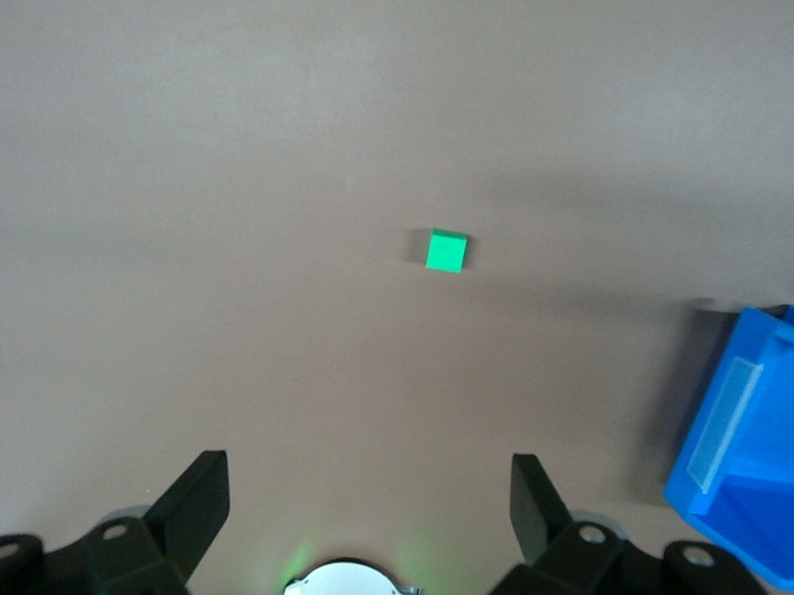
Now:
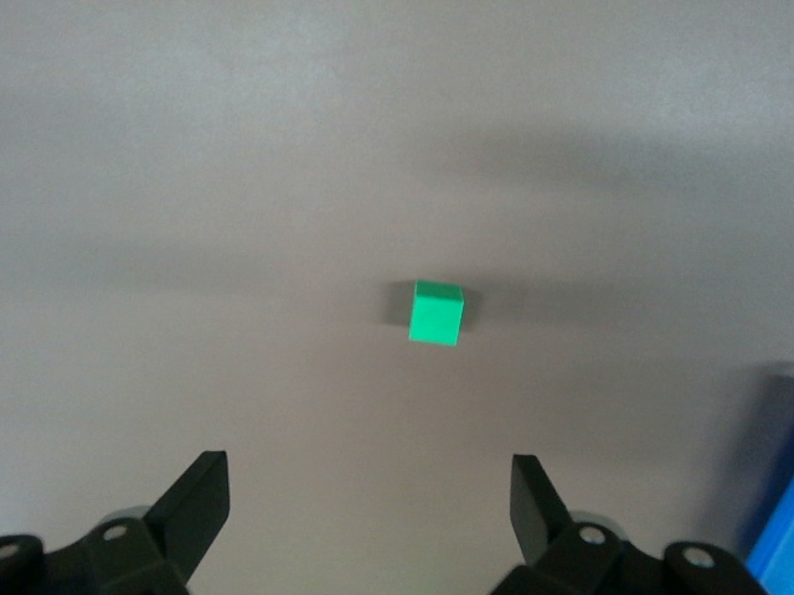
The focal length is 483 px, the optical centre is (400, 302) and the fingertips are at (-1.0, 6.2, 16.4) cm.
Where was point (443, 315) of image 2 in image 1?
[451, 249]
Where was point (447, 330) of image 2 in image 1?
[454, 261]
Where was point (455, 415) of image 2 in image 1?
[458, 333]
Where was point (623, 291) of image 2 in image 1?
[587, 242]
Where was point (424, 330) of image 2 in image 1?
[437, 260]
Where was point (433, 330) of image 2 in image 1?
[444, 260]
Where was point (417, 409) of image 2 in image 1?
[429, 327]
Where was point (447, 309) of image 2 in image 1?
[454, 244]
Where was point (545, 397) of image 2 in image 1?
[526, 321]
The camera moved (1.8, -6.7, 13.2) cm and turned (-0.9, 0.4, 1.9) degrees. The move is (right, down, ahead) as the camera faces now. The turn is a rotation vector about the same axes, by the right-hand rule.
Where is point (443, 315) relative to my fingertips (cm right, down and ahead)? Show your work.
Match in image 1: (451, 249)
Lens distortion: small
Corrected for the turn = (451, 249) rotated by (0.9, -0.4, -1.9) degrees = (446, 240)
Disparity in y = 240 - 315 = -75 px
Pixels from centre = 240 - 302 = -62 px
Depth = (focal length * move down - pixels from centre * move ahead) / disparity = (483 * (-6.7) - (-62) * 13.2) / (-75) = (-3236.1 - (-818.4)) / (-75) = -2417.7 / (-75) = 32.2 cm
Right of the camera = (x - centre x) * depth / focal length = (443 - 400) * 32.2 / 483 = 2.9 cm
Down from the camera = (y - centre y) * depth / focal length = (315 - 302) * 32.2 / 483 = 0.9 cm
From the fingertips = (right, down, depth) - fingertips = (2.9, 0.9, 32.2) - (-1.0, 6.2, 16.4) = (3.9, -5.3, 15.8) cm
If I closed now, would that point be between the fingertips? no
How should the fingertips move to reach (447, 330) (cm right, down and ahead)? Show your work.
Match in image 1: (454, 261)
Lens distortion: small
Corrected for the turn = (454, 261) rotated by (0.9, -0.4, -1.9) degrees = (449, 252)
Disparity in y = 252 - 330 = -78 px
Pixels from centre = 252 - 302 = -50 px
Depth = (focal length * move down - pixels from centre * move ahead) / disparity = (483 * (-6.7) - (-50) * 13.2) / (-78) = (-3236.1 - (-660)) / (-78) = -2576.1 / (-78) = 33.0 cm
Right of the camera = (x - centre x) * depth / focal length = (447 - 400) * 33.0 / 483 = 3.2 cm
Down from the camera = (y - centre y) * depth / focal length = (330 - 302) * 33.0 / 483 = 1.9 cm
From the fingertips = (right, down, depth) - fingertips = (3.2, 1.9, 33.0) - (-1.0, 6.2, 16.4) = (4.2, -4.3, 16.6) cm
If I closed now, would that point be between the fingertips? no
